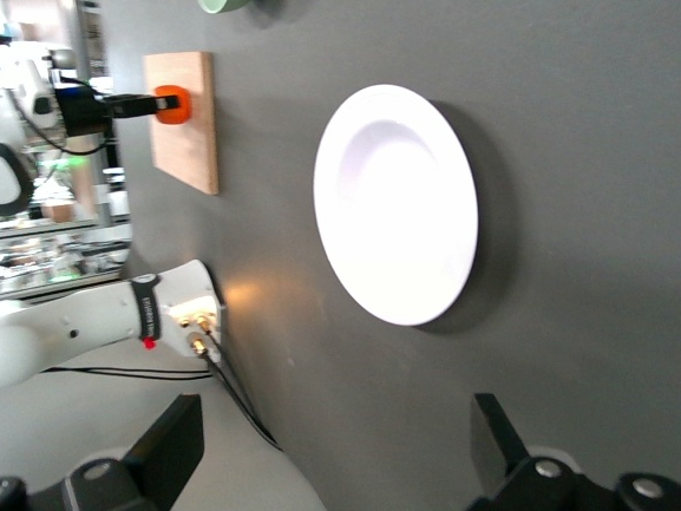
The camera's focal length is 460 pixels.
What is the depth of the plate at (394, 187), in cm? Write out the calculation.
Real span ~ 21.3 cm
Edge pixels: (395, 86), (395, 323)
Span in the image = 323 - 86 = 237 px
Depth = focal length * real span / span in the image = 460 * 21.3 / 237 = 41.3 cm
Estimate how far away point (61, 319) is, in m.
0.751
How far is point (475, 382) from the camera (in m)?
0.414
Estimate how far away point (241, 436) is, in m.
0.832
